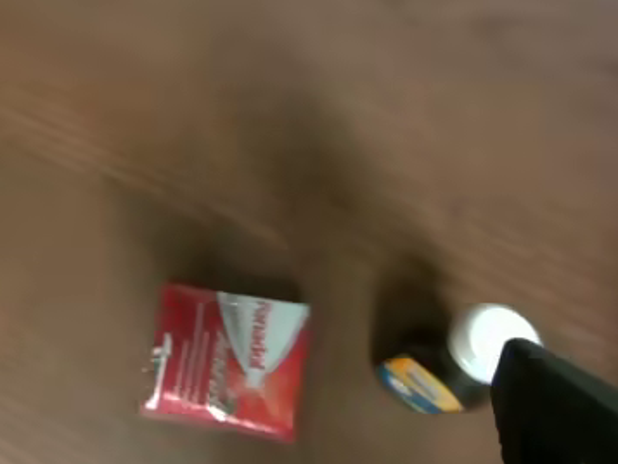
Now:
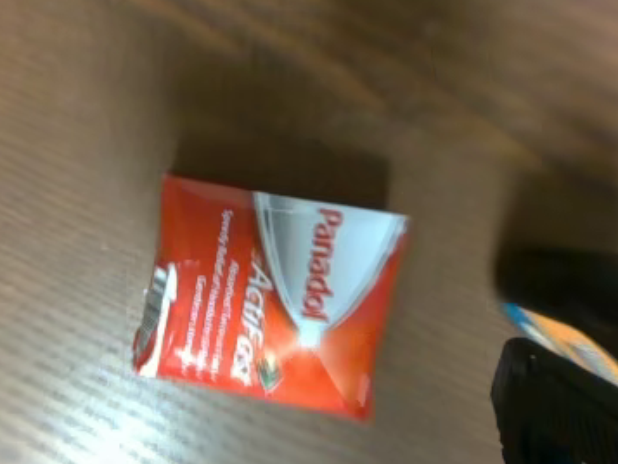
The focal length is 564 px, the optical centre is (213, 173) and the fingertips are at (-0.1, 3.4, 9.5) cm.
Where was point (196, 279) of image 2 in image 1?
[183, 343]
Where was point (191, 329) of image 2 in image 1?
[179, 375]
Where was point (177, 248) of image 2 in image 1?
[171, 323]
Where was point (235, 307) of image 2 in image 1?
[207, 360]
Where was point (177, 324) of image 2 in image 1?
[171, 372]
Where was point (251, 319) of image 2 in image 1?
[218, 368]
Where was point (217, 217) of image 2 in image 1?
[195, 306]
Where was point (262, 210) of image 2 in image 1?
[222, 302]
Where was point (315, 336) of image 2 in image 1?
[257, 379]
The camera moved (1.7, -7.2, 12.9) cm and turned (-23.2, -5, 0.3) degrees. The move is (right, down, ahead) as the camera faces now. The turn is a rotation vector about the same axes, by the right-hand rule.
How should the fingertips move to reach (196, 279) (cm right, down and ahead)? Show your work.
In image 1: (183, 343)
Lens distortion: small
With the camera's turn undone = (183, 343) rotated by (23.2, 5, -0.3) degrees = (233, 109)
Shift in y = 109 - 279 = -170 px
Pixels from centre = 109 - 173 = -64 px
Depth = (focal length * move down - pixels from centre * move ahead) / shift = (564 * (-7.2) - (-64) * 12.9) / (-170) = (-4060.8 - (-825.6)) / (-170) = -3235.2 / (-170) = 19.0 cm
Right of the camera = (x - centre x) * depth / focal length = (196 - 213) * 19.0 / 564 = -0.6 cm
Down from the camera = (y - centre y) * depth / focal length = (279 - 173) * 19.0 / 564 = 3.6 cm
From the fingertips = (right, down, depth) - fingertips = (-0.6, 3.6, 19.0) - (-0.1, 3.4, 9.5) = (-0.5, 0.2, 9.5) cm
Between the fingers? no
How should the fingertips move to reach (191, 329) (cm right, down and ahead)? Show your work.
In image 1: (179, 375)
Lens distortion: small
With the camera's turn undone = (179, 375) rotated by (23.2, 5, -0.3) degrees = (230, 138)
Shift in y = 138 - 329 = -191 px
Pixels from centre = 138 - 173 = -35 px
Depth = (focal length * move down - pixels from centre * move ahead) / shift = (564 * (-7.2) - (-35) * 12.9) / (-191) = (-4060.8 - (-451.5)) / (-191) = -3609.3 / (-191) = 18.9 cm
Right of the camera = (x - centre x) * depth / focal length = (191 - 213) * 18.9 / 564 = -0.7 cm
Down from the camera = (y - centre y) * depth / focal length = (329 - 173) * 18.9 / 564 = 5.2 cm
From the fingertips = (right, down, depth) - fingertips = (-0.7, 5.2, 18.9) - (-0.1, 3.4, 9.5) = (-0.6, 1.8, 9.4) cm
Between the fingers? no
